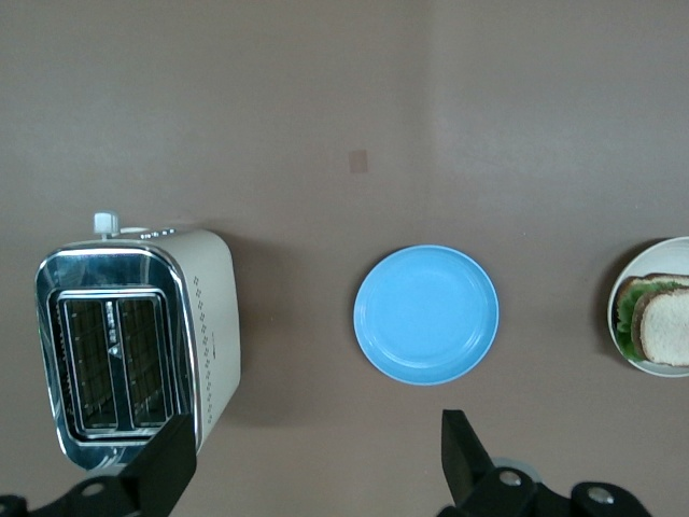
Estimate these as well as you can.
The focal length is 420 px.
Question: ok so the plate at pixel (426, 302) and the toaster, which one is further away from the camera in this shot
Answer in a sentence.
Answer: The plate is the more distant one.

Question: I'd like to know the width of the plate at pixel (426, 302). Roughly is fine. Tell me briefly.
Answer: Something like 0.20 m.

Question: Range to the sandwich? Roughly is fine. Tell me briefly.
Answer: Close to 0.53 m.

